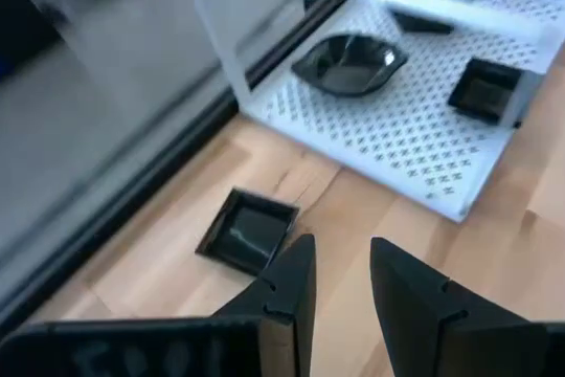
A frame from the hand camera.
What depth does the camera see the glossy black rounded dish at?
12.9 in

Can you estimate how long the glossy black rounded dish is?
4.1 in

